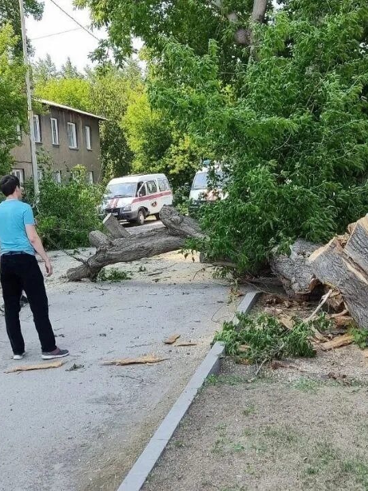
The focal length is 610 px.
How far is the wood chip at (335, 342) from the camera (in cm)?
595.7
